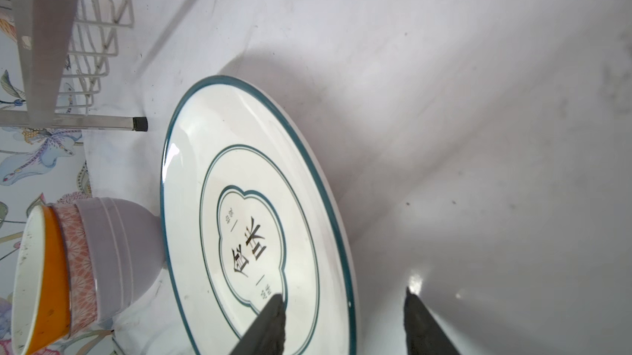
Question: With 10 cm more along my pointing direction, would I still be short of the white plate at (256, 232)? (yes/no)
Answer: no

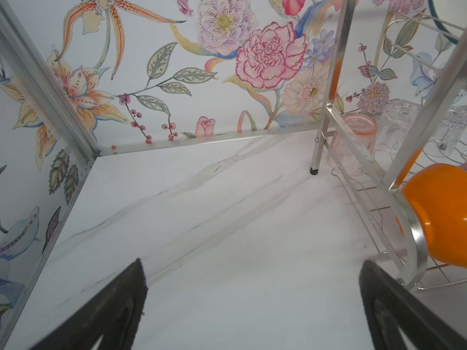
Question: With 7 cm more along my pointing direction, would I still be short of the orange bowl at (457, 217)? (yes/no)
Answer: yes

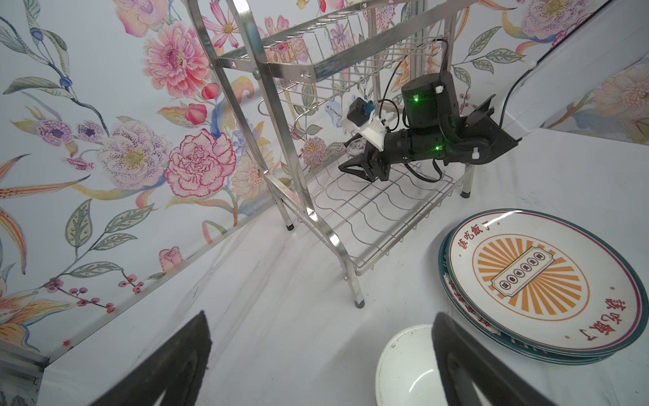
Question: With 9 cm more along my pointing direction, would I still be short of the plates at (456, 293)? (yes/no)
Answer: yes

